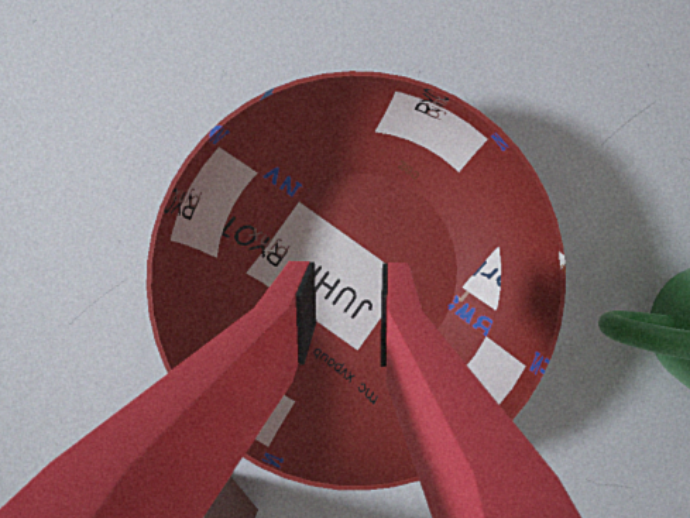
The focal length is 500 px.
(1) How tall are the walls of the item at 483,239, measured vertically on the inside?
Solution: 5.1 centimeters
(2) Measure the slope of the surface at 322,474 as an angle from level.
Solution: 86 deg
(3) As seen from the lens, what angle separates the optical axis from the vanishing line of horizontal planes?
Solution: 86 deg
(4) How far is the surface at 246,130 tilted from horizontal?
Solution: 76 deg
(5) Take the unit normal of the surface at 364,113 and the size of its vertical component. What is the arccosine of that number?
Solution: 59 deg
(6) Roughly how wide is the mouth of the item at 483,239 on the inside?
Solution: 15.2 centimeters
